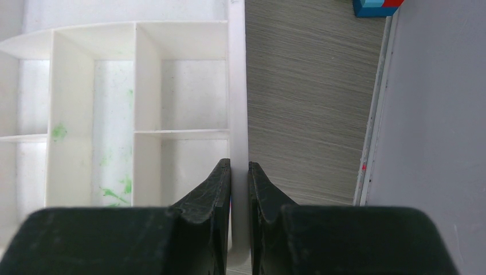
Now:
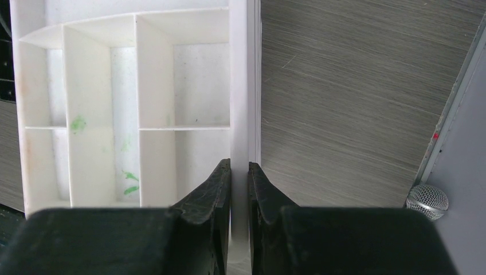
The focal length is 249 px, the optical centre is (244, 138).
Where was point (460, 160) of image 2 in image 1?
[385, 188]
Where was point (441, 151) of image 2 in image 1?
[370, 181]
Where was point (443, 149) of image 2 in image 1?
[372, 178]
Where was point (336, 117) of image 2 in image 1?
[273, 161]
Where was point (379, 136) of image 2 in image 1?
[314, 174]
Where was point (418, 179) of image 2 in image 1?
hidden
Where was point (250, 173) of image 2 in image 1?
on the gripper
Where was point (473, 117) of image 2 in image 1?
[388, 149]
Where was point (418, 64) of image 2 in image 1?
[336, 107]
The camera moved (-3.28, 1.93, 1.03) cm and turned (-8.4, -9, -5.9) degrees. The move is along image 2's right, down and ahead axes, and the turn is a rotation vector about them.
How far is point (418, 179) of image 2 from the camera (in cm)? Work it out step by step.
In image 1: hidden, so can't triangulate
Depth ≈ 38.2 cm
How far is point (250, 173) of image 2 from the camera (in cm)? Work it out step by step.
In image 1: it moves with the camera, so can't triangulate
Depth ≈ 12.2 cm
